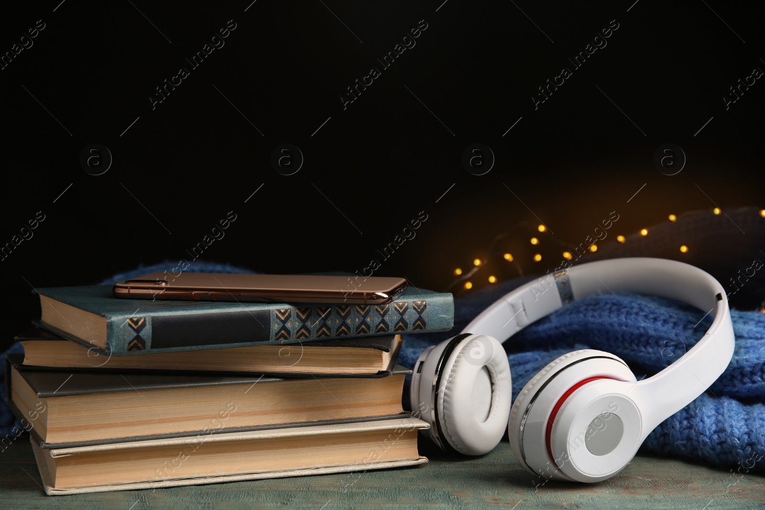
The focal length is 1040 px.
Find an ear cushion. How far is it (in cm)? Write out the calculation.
Pixel: (537, 388)
Edges: (508, 434), (583, 349)
Size in the image = √((583 − 508)² + (434 − 349)²) = 113 px
Real size ≈ 5.3 cm
Depth = focal length × real size / size in the image = 1040 × 5.3 / 113 = 48.8 cm
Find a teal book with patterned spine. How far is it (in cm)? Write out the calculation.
Pixel: (226, 319)
Edges: (37, 322), (453, 319)
Size in the image = √((453 − 37)² + (322 − 319)²) = 416 px
Real size ≈ 20.4 cm
Depth = focal length × real size / size in the image = 1040 × 20.4 / 416 = 51.0 cm
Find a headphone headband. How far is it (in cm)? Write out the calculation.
Pixel: (642, 283)
Edges: (507, 294), (731, 349)
Size in the image = √((731 − 507)² + (349 − 294)²) = 231 px
Real size ≈ 13.2 cm
Depth = focal length × real size / size in the image = 1040 × 13.2 / 231 = 59.4 cm
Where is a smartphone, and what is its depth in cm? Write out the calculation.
Pixel: (262, 289)
Edges: (115, 287), (405, 289)
Size in the image = √((405 − 115)² + (289 − 287)²) = 290 px
Real size ≈ 14.6 cm
Depth = focal length × real size / size in the image = 1040 × 14.6 / 290 = 52.4 cm
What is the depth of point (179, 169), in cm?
71.0
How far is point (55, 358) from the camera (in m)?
0.515
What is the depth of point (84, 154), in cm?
69.4
